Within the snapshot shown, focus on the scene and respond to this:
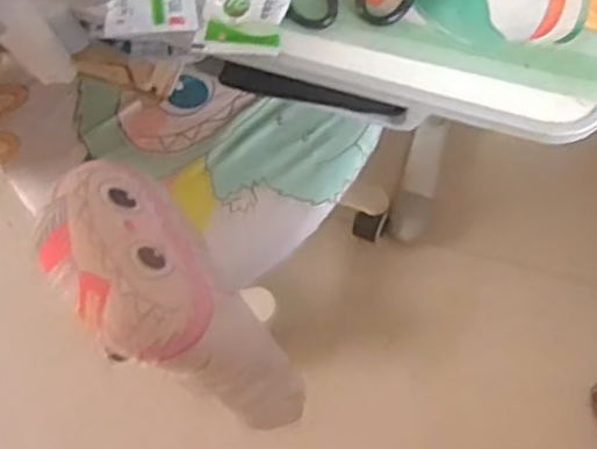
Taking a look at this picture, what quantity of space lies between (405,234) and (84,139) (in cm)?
54.1

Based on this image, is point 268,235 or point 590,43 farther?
point 268,235

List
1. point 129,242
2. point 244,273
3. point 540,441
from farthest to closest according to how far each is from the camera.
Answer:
1. point 540,441
2. point 244,273
3. point 129,242

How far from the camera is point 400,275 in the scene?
3.830ft

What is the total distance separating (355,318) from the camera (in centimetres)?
116.1

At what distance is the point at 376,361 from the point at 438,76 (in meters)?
0.685

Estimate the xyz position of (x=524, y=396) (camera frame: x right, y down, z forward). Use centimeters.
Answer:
(34.2, 25.7, 112.0)

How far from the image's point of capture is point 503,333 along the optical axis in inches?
45.20

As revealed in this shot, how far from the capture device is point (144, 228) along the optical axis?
0.524m

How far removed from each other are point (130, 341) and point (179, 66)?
322 millimetres

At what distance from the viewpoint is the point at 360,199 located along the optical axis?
1154 mm

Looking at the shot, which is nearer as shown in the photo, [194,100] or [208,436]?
[194,100]

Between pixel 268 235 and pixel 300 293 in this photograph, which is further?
pixel 300 293

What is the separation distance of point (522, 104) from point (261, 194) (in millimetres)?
341

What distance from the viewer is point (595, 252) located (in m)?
1.198

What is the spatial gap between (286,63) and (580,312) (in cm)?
81.0

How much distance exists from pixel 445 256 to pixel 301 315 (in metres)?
0.244

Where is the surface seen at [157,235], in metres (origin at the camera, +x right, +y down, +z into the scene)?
(-0.097, 0.007, 0.529)

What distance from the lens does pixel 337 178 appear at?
829mm

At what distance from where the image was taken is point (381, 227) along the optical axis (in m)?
1.170

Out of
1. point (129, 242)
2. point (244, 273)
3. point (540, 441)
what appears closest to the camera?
point (129, 242)

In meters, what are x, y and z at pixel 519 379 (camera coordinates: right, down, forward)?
(0.338, 0.235, 1.129)

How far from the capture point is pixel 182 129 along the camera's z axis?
829 millimetres
